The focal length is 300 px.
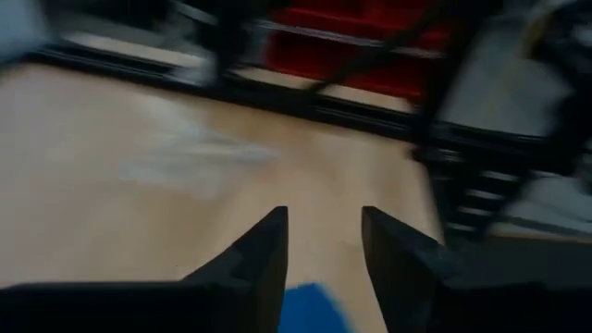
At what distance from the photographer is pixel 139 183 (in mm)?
352

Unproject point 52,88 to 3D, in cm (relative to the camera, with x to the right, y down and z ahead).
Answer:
(-40.5, -13.3, 48.8)

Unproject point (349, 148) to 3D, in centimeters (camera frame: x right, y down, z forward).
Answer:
(8.2, -3.3, 47.9)

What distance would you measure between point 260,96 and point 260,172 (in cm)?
18.3

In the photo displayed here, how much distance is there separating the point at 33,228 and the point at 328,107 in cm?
42.9

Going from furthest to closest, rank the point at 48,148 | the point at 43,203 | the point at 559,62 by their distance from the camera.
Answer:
the point at 559,62 > the point at 48,148 > the point at 43,203

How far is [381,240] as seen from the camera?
0.09 metres

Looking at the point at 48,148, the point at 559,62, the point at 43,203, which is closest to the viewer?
the point at 43,203

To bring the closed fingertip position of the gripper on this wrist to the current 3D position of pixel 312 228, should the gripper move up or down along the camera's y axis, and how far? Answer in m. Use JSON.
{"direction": "down", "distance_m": 0.048}

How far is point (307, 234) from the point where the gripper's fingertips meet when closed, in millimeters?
229

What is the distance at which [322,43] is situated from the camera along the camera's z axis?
1675 mm

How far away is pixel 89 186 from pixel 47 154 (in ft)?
0.29

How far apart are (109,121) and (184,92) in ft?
0.45

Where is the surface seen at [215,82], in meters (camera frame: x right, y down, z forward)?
(-0.145, -0.153, 0.529)

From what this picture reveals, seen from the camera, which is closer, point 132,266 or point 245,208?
point 132,266

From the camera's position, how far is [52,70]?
0.53m

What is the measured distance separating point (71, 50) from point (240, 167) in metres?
0.45

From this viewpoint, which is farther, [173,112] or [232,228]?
[173,112]

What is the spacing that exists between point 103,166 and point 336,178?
297 millimetres

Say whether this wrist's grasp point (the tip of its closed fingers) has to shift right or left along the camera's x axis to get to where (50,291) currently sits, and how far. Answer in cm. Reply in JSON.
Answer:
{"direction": "left", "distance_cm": 3.9}

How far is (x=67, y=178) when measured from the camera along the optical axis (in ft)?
1.12

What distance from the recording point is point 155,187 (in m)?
0.35

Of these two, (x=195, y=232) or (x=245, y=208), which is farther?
(x=245, y=208)

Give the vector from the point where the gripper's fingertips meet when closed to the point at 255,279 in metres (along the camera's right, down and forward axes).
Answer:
(-0.018, 0.003, -0.051)

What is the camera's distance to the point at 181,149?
16.18 inches

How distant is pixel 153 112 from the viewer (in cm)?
47.5

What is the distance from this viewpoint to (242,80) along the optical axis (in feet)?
1.83
